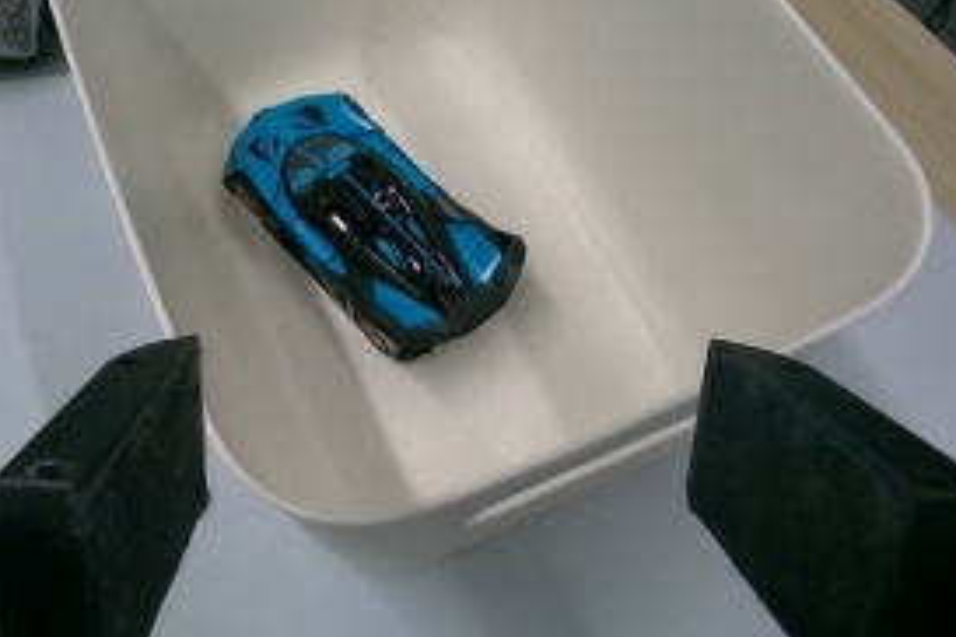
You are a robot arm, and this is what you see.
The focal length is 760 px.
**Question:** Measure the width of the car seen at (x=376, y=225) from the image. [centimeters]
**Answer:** roughly 6.6 centimeters

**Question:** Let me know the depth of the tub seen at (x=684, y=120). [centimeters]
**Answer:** roughly 26.9 centimeters

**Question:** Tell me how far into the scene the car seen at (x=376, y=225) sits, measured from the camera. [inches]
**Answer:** roughly 12.3 inches

